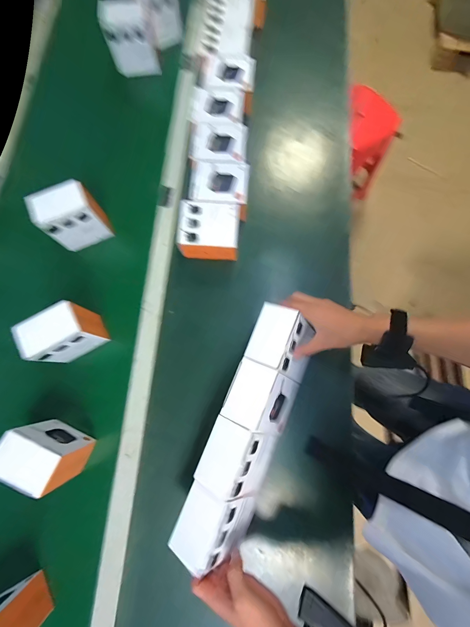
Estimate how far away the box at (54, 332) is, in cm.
50.4
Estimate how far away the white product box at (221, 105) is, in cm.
62.7
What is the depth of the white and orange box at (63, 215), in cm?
55.2
